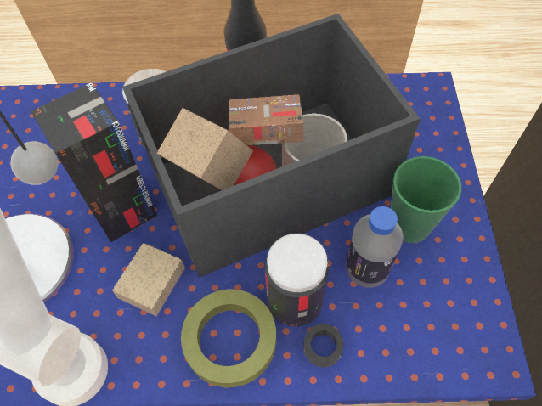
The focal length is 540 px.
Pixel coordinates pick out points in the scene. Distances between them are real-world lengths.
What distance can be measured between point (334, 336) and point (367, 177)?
20.4cm

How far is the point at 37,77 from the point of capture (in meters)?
1.83

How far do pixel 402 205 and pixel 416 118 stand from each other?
0.11 meters

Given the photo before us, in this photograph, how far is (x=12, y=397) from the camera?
0.64m

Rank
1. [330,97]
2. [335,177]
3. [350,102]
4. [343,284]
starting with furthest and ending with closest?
[330,97]
[350,102]
[343,284]
[335,177]

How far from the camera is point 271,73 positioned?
741 mm

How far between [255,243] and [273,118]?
0.16 metres

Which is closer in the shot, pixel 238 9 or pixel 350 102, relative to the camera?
pixel 238 9

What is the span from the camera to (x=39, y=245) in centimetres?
72.3

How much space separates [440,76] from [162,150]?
1.677ft

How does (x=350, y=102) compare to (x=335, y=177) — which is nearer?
(x=335, y=177)

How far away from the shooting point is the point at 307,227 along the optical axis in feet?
2.39

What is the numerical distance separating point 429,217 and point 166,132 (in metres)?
0.37

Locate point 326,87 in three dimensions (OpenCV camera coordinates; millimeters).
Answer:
(85, -177, 822)

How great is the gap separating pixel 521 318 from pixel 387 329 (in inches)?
21.86

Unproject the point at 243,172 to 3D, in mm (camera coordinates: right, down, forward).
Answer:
(-36, -39, 696)

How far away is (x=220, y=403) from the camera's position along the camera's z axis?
629 mm

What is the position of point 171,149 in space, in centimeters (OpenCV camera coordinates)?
(-11.1, -5.9, 59.7)

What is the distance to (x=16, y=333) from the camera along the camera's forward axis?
48.1 centimetres

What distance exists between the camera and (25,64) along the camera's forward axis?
185.8 centimetres

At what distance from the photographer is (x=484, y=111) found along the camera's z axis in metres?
1.71

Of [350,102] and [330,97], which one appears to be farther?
[330,97]

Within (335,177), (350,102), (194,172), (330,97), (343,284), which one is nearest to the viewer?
(194,172)
